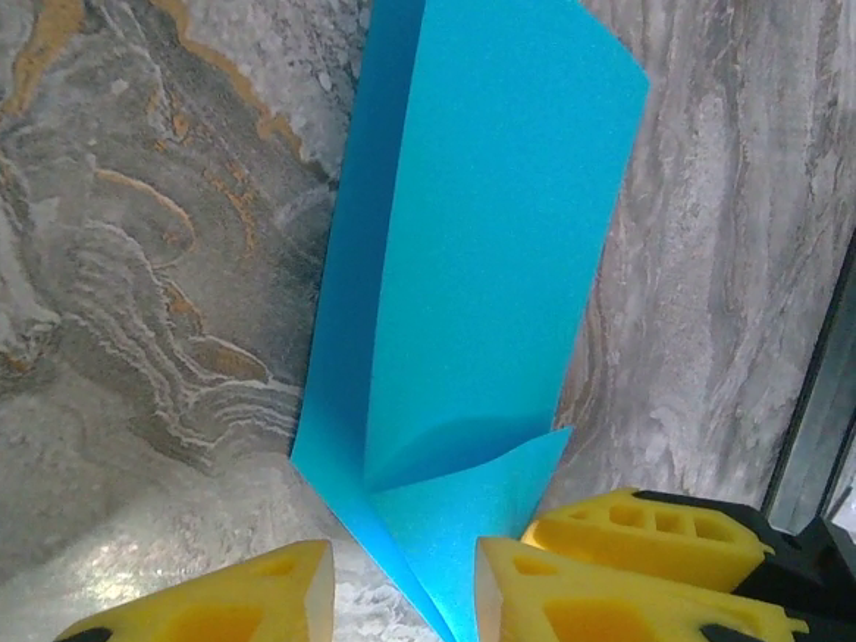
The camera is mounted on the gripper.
How far in front of the end effector tip, along its axis, is the blue paper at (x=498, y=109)?
5.9 cm
sideways and vertical correction to aim the gripper at the blue paper?
2.0 cm to the right, 6.6 cm up
